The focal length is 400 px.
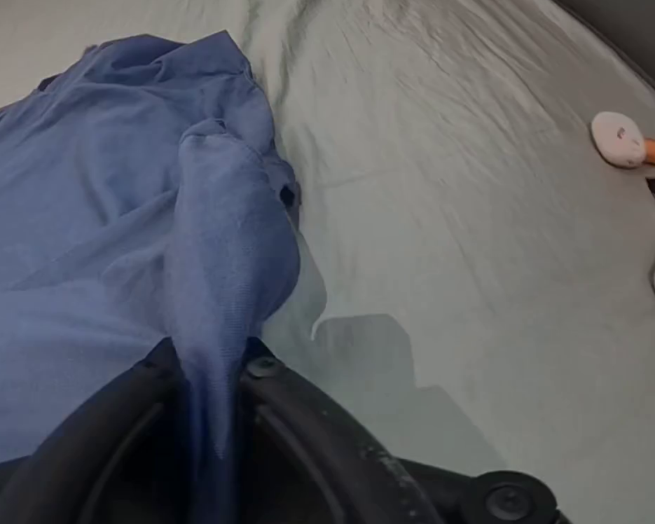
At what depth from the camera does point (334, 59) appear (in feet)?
1.11

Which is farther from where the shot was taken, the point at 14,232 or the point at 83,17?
the point at 83,17

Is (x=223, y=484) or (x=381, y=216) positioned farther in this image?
(x=381, y=216)

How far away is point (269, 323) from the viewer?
0.724 feet

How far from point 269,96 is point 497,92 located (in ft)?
0.68

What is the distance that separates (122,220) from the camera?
8.24 inches

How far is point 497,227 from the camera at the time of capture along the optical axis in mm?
255

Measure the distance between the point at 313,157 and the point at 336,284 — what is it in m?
0.10

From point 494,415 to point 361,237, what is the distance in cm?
13.2

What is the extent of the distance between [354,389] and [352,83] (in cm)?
24.7

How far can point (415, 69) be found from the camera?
33.2 cm

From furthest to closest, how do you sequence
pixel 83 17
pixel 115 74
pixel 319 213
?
pixel 83 17 > pixel 115 74 > pixel 319 213

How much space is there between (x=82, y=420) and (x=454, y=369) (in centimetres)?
18.9

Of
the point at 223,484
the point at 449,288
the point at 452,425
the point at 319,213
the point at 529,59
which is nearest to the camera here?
the point at 223,484

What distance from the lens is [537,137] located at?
29.4 cm

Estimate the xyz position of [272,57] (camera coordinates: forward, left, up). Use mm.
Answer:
(338, 46, 191)

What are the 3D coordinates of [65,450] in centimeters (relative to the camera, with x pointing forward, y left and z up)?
(5.7, 4.3, -3.7)

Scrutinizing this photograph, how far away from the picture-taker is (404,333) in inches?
8.75

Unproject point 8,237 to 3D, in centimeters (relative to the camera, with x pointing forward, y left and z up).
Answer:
(21.1, 21.5, 0.6)

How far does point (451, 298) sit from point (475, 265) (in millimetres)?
28

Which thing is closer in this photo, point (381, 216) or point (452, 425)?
point (452, 425)

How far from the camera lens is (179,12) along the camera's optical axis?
1.296 ft

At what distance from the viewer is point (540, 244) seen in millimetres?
249
